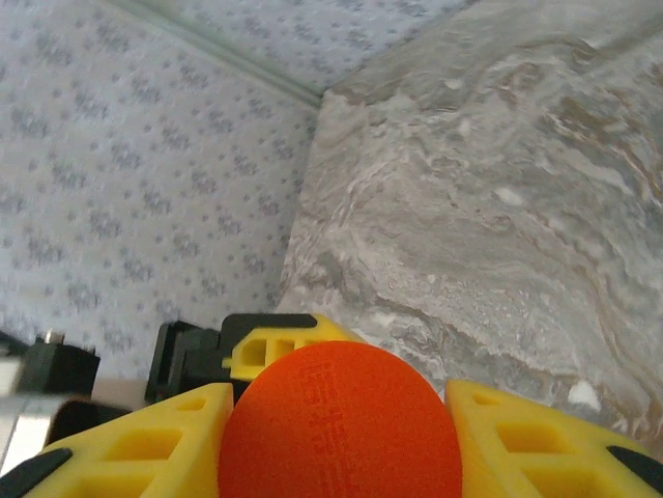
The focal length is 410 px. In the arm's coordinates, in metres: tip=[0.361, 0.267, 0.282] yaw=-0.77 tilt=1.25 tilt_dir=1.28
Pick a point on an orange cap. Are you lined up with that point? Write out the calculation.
Orange cap: at (339, 420)
Where the gripper would land if lowered straight down: (337, 402)
Error right in the image: about 0.011 m
Error up in the image: about -0.007 m
Image right, in the arm's axes = (cos(yaw), sin(yaw)) = (cos(-0.77), sin(-0.77)) = (0.718, -0.696)
Image up, in the arm's axes = (-sin(yaw), cos(yaw)) = (0.696, 0.718)
Move = error right * image right + error up * image up = 0.011 * (0.718, -0.696) + (-0.007) * (0.696, 0.718) = (0.003, -0.013) m
New position = tip + move = (0.361, 0.267) + (0.003, -0.013) = (0.364, 0.254) m
Distance to move = sqrt(0.003^2 + (-0.013)^2) = 0.013 m
Lined up (within 0.02 m)? 0.013 < 0.02, so yes
